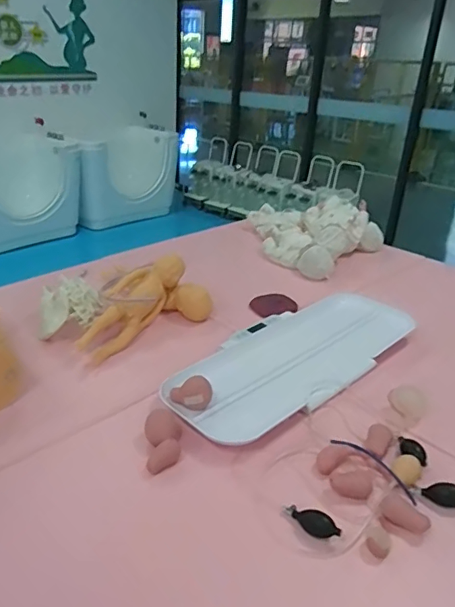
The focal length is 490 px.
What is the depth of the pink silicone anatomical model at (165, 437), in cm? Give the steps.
Edges: (157, 407), (161, 472)
Actual span ≈ 12.7 cm
Span in pixels = sqrt((161 - 157)^2 + (472 - 407)^2) = 65 px
Depth = focal length * actual span / span in pixels = 490 * 12.7 / 65 = 95.7 cm
